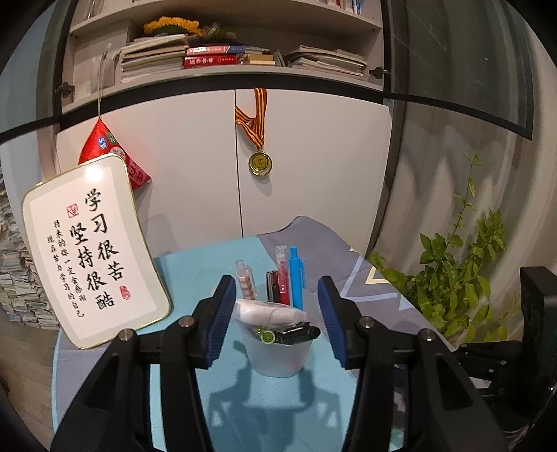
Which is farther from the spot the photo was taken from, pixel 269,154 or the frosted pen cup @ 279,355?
Pixel 269,154 is the more distant one.
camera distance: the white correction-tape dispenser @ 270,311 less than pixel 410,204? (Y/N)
Y
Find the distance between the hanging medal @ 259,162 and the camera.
Roughly 21.0 in.
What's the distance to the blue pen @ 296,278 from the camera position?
It's roughly 7.7 in from the lens.
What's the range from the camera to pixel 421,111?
Pixel 421,111 sits about 21.7 in away.
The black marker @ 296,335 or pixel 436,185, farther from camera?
Pixel 436,185, it's more distant.
